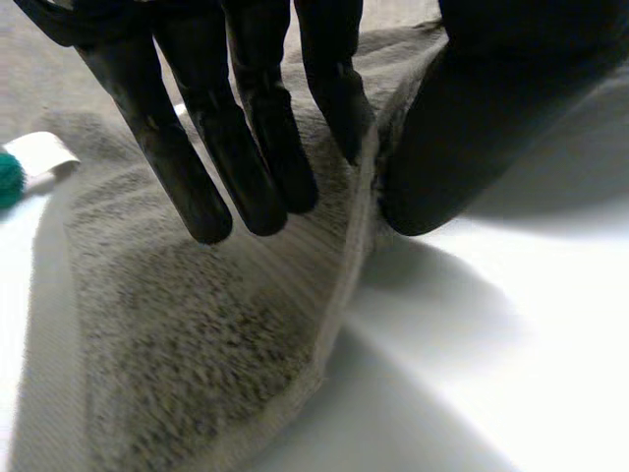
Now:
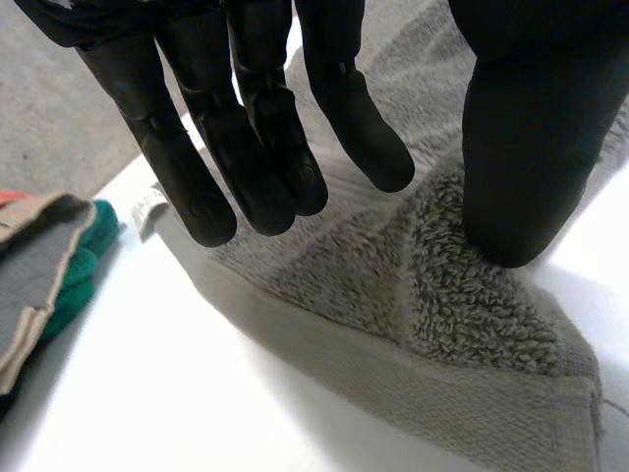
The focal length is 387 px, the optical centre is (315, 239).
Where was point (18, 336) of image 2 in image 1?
out of view
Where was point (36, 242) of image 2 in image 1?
out of view
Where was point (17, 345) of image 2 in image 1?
out of view
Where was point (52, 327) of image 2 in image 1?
out of view
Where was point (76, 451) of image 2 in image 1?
out of view
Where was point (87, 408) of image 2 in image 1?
out of view
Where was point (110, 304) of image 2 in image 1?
out of view
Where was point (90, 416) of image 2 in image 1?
out of view
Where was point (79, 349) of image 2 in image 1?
out of view
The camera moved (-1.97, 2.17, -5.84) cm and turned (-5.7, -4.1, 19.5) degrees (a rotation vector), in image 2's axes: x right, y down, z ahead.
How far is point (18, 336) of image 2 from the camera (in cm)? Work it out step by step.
Match in image 1: out of view, so can't triangulate
Depth by eye ≈ 21.4 cm
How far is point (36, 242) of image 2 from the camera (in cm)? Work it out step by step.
Match in image 1: out of view, so can't triangulate
Depth by eye ≈ 26.7 cm
